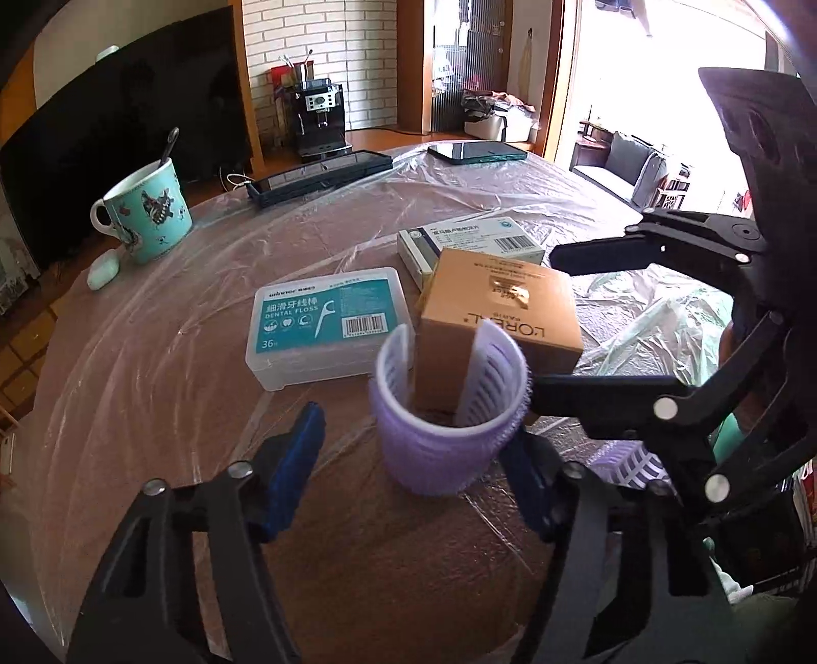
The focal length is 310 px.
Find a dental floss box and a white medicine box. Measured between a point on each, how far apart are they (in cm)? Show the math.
Dental floss box: pixel (326, 322), depth: about 14.4 cm
White medicine box: pixel (470, 240), depth: about 20.3 cm
Offset across the image: about 9.9 cm
Depth offset = 20.3 - 14.4 = 5.9 cm
Distance = sqrt(offset across the image^2 + depth offset^2) = sqrt(9.9^2 + 5.9^2) = 11.5 cm
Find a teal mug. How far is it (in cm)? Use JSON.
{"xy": [148, 209], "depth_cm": 19.7}
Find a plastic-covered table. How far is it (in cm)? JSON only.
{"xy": [153, 409], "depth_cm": 13.3}
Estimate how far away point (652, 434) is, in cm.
6.6
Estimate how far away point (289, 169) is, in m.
0.31
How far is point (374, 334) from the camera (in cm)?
14.0
